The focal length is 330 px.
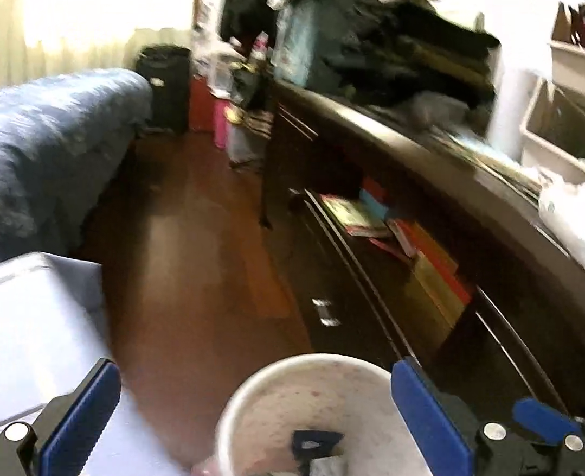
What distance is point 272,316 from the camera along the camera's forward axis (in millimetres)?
992

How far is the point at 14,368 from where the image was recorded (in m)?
0.164

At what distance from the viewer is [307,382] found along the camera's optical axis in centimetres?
35.7

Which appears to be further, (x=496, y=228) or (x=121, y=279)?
(x=121, y=279)

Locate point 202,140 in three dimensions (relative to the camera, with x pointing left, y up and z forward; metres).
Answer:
(0.692, 0.781, 2.479)

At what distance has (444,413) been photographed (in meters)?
0.075

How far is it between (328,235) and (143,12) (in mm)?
2670

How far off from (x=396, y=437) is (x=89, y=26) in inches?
126.46

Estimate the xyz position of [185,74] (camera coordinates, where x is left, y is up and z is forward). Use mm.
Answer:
(791, 1299, 2274)

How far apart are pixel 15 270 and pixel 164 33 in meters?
2.785

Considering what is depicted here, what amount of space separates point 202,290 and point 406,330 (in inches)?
28.44

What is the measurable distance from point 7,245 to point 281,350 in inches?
28.53

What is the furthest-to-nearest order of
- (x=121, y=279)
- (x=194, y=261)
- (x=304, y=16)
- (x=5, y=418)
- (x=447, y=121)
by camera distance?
(x=194, y=261) > (x=121, y=279) > (x=304, y=16) > (x=447, y=121) > (x=5, y=418)

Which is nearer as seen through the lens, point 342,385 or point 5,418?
point 5,418

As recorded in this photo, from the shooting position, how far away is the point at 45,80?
1.369 metres

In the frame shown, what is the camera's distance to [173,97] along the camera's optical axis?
2.295 m

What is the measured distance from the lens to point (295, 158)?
992 millimetres

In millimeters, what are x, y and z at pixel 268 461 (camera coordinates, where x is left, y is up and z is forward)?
(26, -310, 388)

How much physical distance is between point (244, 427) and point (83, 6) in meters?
3.182

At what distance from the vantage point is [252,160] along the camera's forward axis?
6.569ft

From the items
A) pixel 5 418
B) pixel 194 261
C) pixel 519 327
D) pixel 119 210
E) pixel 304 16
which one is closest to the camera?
pixel 5 418

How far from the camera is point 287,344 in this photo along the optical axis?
2.978ft

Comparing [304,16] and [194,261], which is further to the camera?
[194,261]
